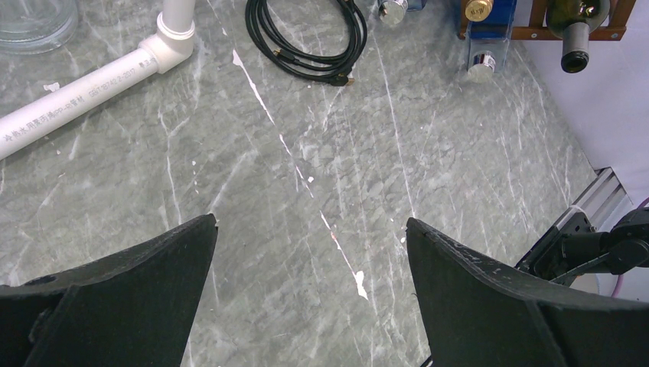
Question: I'd like to know which is nearer the camera: pixel (103, 231) or pixel (491, 86).
Answer: Pixel (103, 231).

Question: Estimate the camera's range to pixel (608, 186).
Answer: 67.7 cm.

Question: farther from camera: pixel (220, 225) or pixel (363, 134)?
Answer: Pixel (363, 134).

Question: Estimate the distance between the camera and pixel (619, 216).
Answer: 66.8 cm.

Question: Between pixel (103, 231) and pixel (32, 70), how far is it?
Answer: 15.9 cm.

Question: Camera-to-pixel (32, 70) range?
Answer: 29.3 cm.

